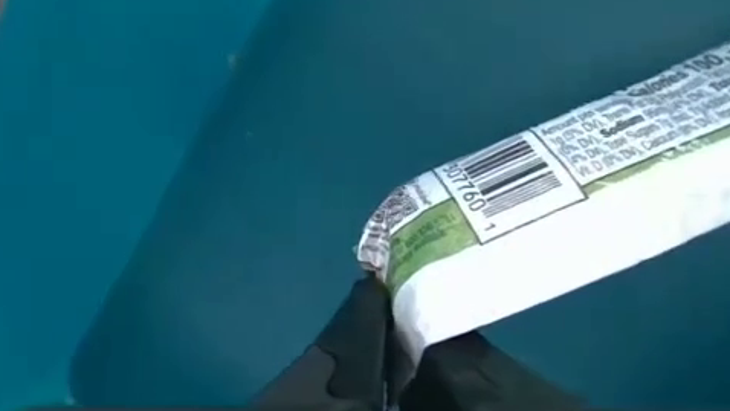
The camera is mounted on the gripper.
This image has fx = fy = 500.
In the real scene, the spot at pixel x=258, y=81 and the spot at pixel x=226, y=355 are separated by nine centimetres, point to point.
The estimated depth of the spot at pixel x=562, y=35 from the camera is twelve centimetres.
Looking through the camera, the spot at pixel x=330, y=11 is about thirteen centimetres away.
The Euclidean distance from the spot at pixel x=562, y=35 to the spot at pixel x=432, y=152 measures four centimetres.
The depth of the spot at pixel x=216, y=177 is fifteen centimetres.
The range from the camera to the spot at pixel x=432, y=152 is thirteen centimetres.
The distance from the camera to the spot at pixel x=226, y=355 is sixteen centimetres.
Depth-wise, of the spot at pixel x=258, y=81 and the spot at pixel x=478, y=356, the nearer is the spot at pixel x=478, y=356.
